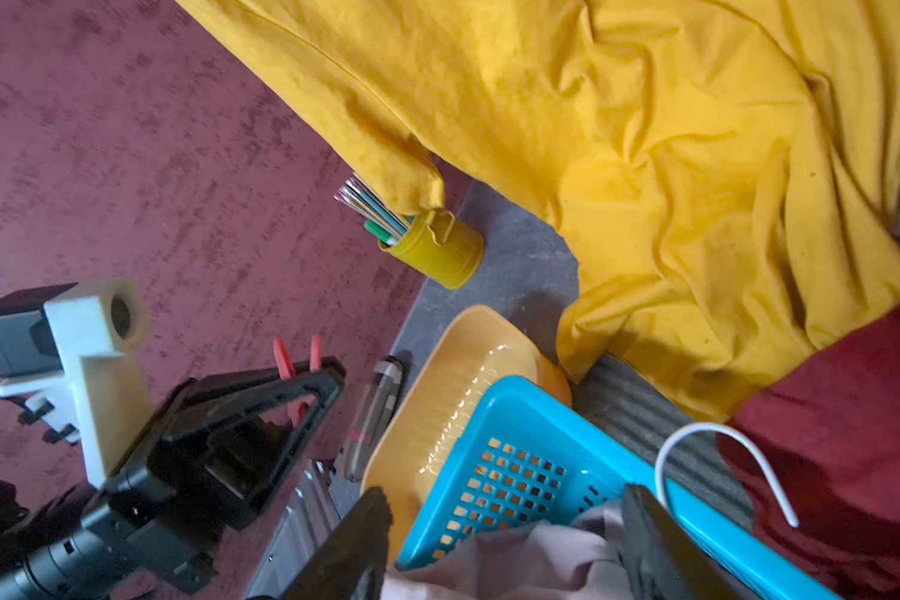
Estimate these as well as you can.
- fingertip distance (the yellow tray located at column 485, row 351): 373 millimetres
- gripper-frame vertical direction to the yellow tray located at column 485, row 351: down
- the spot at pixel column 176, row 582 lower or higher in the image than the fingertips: lower
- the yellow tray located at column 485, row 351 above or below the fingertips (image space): above
